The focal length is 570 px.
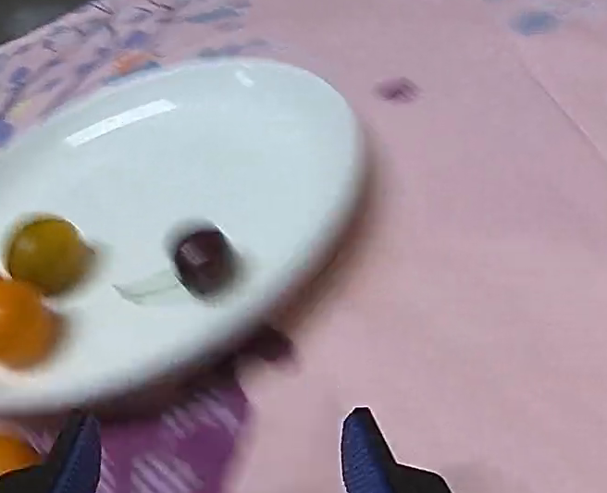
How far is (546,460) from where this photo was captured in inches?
6.07

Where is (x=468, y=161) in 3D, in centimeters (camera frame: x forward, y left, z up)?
(26.1, -7.9, 4.0)

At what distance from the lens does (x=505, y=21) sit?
1.141ft

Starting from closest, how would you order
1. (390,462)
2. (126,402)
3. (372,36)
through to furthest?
(390,462) → (126,402) → (372,36)

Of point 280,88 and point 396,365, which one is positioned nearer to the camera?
point 396,365

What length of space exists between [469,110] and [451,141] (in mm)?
29

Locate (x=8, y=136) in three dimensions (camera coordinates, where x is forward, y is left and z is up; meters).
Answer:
(0.431, 0.246, 0.097)

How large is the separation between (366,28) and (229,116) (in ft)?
0.470

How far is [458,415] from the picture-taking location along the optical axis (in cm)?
17.4

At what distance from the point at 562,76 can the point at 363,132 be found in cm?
12.0

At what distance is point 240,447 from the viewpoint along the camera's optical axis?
0.185m

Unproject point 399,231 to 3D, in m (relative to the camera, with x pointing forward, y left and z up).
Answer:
(0.239, -0.041, 0.006)

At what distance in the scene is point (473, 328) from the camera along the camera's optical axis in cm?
19.6

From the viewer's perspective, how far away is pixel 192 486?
17.6cm

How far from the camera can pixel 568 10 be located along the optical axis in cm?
33.3

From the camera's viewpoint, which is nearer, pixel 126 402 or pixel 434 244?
pixel 126 402

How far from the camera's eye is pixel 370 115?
12.24 inches

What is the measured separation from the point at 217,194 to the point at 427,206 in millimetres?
107

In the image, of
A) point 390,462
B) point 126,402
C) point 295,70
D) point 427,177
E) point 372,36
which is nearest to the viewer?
point 390,462

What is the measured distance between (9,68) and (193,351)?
0.539 metres

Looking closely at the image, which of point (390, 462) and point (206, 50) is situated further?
point (206, 50)

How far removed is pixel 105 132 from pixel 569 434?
0.322 metres

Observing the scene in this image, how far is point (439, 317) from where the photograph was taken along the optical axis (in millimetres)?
204
